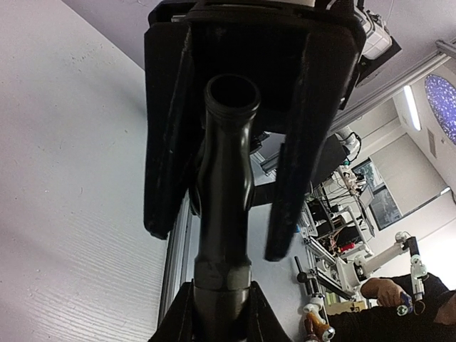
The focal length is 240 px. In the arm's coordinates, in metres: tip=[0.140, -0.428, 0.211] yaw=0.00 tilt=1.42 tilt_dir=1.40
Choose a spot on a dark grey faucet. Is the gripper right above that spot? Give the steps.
Dark grey faucet: at (222, 185)
Going straight down, the gripper lands at: (74, 323)
Gap right in the picture ≈ -0.033 m (as if seen from straight overhead; perspective puts the point's pixel right of the landing spot)
Gap up in the picture ≈ 0.018 m
Picture right, in the arm's axes = (cos(yaw), sin(yaw)) = (cos(0.00), sin(0.00)) = (1.000, 0.000)
Picture up, in the arm's axes = (-sin(yaw), cos(yaw)) = (0.000, 1.000)
Move = gap right × picture right + gap up × picture up = -0.033 × (1.000, 0.000) + 0.018 × (0.000, 1.000) = (-0.033, 0.018) m
Goal = tip + move = (0.140, -0.428) + (-0.033, 0.018) = (0.107, -0.410) m
Length of the move = √((-0.033)² + 0.018²) = 0.038 m
Lined up (within 0.02 m)? 0.038 ≥ 0.02, so no
